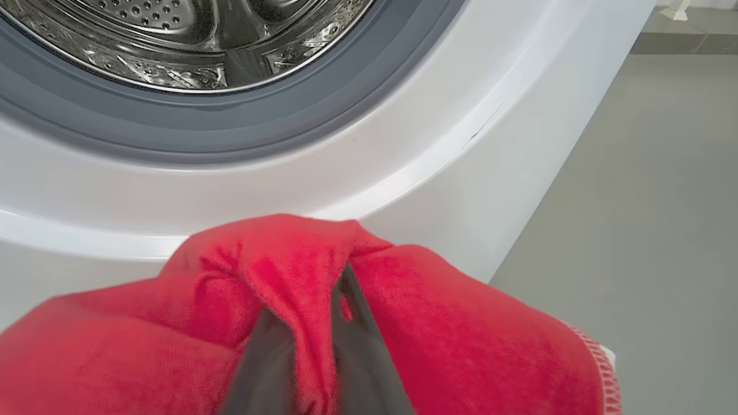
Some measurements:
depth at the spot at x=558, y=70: 28.0 cm
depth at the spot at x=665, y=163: 85.3 cm
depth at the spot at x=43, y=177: 21.8 cm
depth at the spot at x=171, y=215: 27.6 cm
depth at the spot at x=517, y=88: 28.3 cm
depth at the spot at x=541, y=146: 33.4 cm
